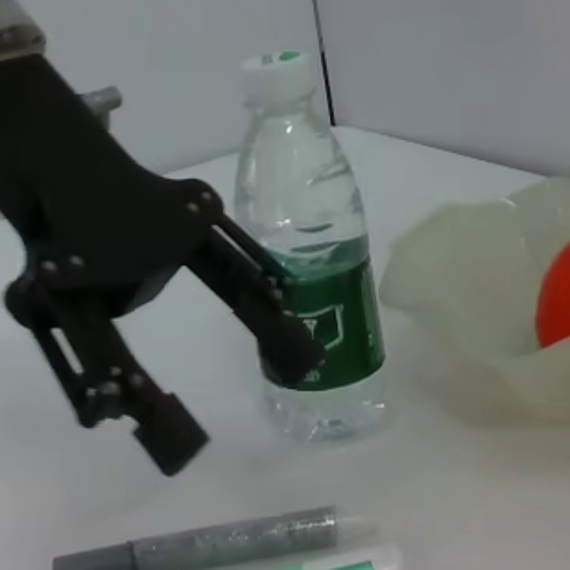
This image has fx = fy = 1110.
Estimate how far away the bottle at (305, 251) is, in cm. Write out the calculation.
Actual size ≈ 17.9 cm
Edges: (275, 53), (335, 438)
Apparent size = √((335 − 275)² + (438 − 53)²) = 390 px
Depth = focal length × actual size ÷ apparent size = 1110 × 17.9 ÷ 390 = 50.9 cm
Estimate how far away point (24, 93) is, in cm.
40.3
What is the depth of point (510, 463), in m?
0.476
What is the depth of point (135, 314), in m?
0.705
